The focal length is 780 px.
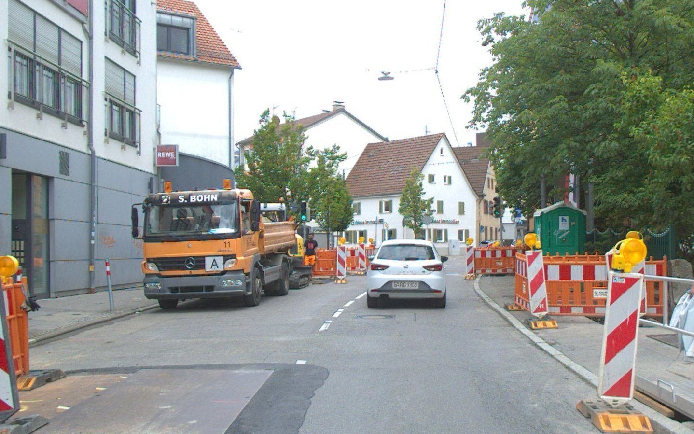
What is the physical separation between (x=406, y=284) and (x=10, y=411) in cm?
1062

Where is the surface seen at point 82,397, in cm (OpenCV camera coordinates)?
(-257, 167, 771)

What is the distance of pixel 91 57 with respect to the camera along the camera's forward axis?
71.3 feet

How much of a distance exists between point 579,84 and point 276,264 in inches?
355

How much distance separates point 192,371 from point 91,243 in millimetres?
13649

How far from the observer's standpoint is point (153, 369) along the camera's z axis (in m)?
9.05

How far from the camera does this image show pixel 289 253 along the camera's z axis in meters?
22.2

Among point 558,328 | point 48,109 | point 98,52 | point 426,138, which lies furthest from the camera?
point 426,138

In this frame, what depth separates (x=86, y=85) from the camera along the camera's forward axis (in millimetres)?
21380

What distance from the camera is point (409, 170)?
71282 mm

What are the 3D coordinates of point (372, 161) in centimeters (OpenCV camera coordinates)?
(255, -523, 7704)

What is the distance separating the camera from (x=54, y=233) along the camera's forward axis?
1943 cm

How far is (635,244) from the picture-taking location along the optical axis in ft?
51.0

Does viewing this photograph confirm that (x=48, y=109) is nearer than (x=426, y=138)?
Yes

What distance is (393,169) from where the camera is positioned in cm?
7330

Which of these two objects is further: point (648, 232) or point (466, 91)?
point (466, 91)

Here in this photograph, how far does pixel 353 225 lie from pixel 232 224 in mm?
56278

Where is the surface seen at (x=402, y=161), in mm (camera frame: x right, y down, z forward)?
(5211, -4991, 73222)

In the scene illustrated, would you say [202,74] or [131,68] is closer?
[131,68]

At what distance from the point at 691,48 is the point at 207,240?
35.5 ft

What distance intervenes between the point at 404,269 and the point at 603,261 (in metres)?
4.06

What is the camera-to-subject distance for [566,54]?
19.5m

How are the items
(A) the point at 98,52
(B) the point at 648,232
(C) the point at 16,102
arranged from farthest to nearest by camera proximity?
1. (A) the point at 98,52
2. (C) the point at 16,102
3. (B) the point at 648,232
